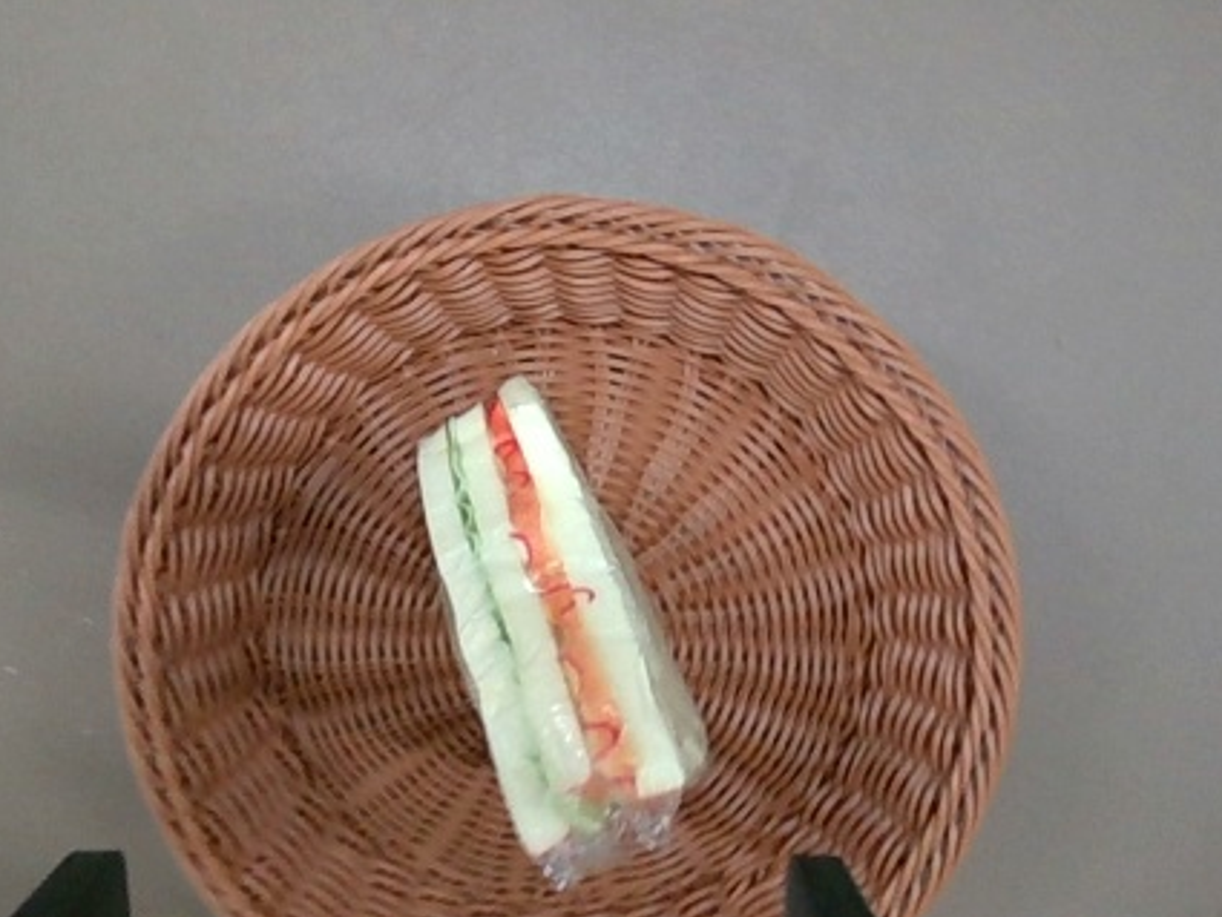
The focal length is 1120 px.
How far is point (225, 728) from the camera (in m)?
0.391
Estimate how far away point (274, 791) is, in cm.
40.2
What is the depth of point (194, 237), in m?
0.395
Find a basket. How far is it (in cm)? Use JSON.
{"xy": [283, 674], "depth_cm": 40.9}
